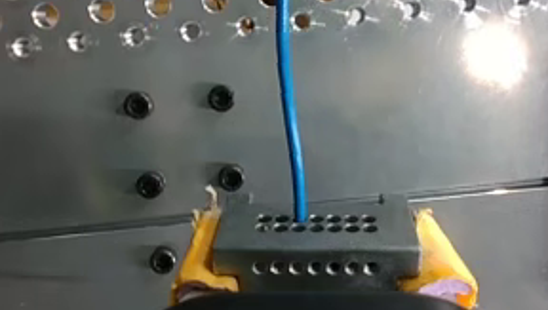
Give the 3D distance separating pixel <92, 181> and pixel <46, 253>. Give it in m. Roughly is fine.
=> 0.03
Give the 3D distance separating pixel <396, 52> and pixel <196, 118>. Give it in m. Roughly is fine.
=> 0.08
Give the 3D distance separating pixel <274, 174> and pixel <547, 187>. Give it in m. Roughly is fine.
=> 0.11
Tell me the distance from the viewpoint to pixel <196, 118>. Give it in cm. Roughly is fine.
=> 22
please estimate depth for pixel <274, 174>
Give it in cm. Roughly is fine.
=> 22
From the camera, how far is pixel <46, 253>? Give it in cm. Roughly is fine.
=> 23
